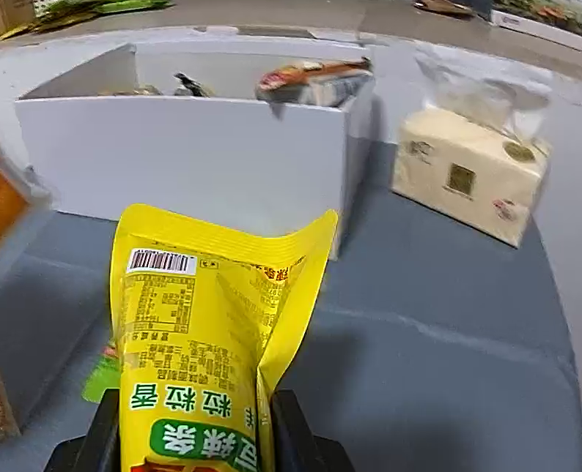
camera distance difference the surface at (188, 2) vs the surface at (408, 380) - 47.6 cm
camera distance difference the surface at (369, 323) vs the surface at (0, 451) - 9.7 cm
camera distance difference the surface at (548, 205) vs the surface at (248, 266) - 35.9 cm
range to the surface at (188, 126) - 29.8 cm
